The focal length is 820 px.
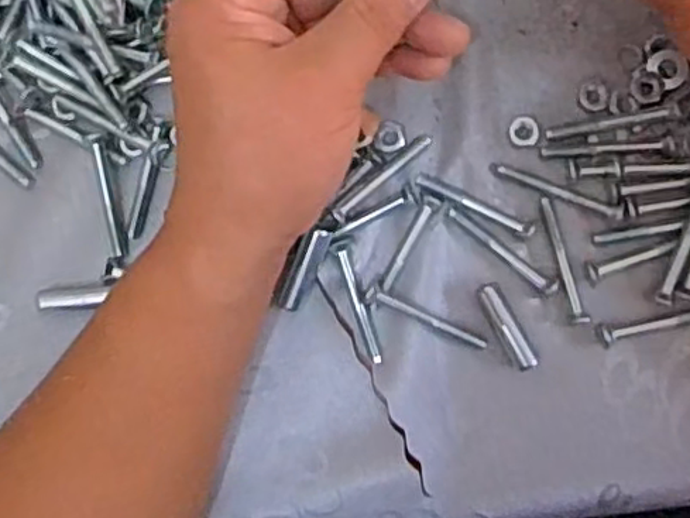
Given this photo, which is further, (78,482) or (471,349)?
(471,349)

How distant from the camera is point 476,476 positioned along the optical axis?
360 mm

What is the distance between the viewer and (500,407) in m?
0.359

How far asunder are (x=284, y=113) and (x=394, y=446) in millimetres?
162

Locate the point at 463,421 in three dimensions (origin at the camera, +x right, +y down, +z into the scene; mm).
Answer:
(52, 70, 359)

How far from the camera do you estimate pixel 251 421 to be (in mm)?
371

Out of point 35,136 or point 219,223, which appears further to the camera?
point 35,136

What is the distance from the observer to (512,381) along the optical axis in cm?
35.8

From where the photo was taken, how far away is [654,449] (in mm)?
352

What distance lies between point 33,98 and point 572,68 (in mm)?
241

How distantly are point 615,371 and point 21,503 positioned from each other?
24.1cm

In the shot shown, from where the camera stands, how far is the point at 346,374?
0.363 meters

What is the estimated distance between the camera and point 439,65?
30.8cm

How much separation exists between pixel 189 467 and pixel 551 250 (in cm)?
17.4

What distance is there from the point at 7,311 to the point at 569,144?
26.2cm

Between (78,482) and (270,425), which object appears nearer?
(78,482)

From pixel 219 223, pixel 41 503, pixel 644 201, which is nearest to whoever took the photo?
pixel 219 223

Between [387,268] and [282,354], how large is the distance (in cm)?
6.0

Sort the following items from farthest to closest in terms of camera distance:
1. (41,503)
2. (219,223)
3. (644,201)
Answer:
(644,201) > (41,503) > (219,223)

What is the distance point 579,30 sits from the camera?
0.357 metres

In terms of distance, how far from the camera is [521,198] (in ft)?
1.169

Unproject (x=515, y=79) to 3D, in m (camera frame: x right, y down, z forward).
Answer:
(0.075, -0.079, 0.357)

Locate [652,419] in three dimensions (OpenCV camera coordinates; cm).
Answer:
(13.2, 6.9, 35.1)
